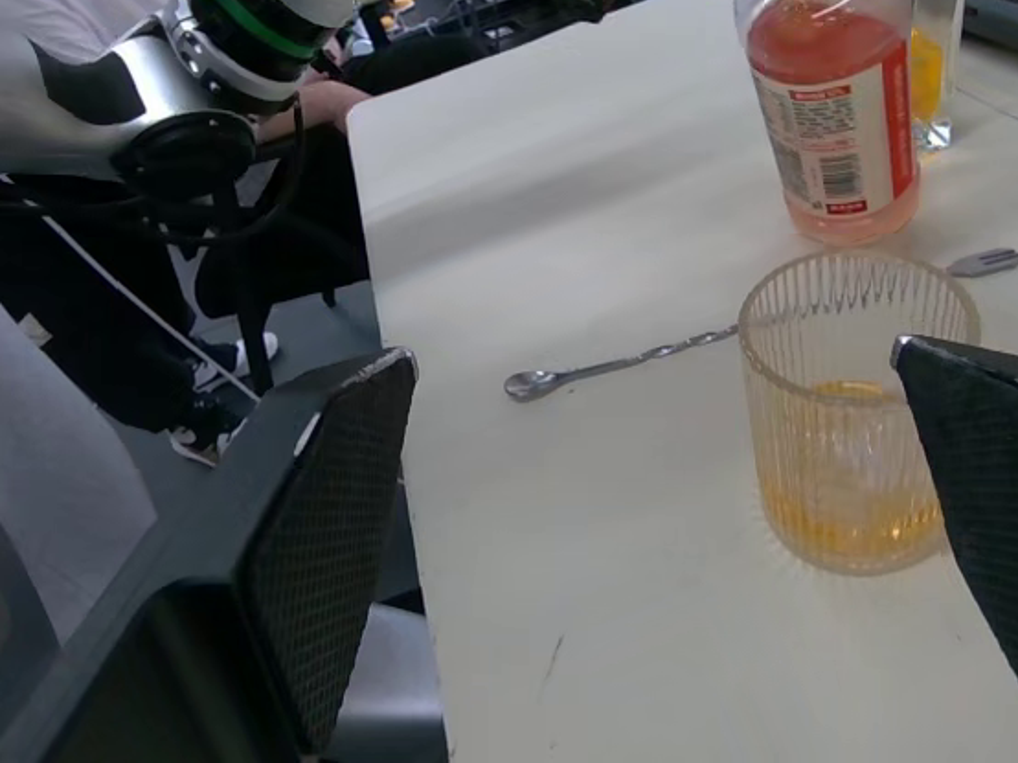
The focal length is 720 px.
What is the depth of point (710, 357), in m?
0.341
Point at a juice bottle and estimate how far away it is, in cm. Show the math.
Position in the image: (827, 35)
Endpoints: (750, 64), (908, 59)
Apparent size = √((908 − 750)² + (64 − 59)²) = 158 px
True size ≈ 6.7 cm
Depth = focal length × true size ÷ apparent size = 720 × 6.7 ÷ 158 = 30.5 cm
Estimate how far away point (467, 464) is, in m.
0.324
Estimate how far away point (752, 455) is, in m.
0.298
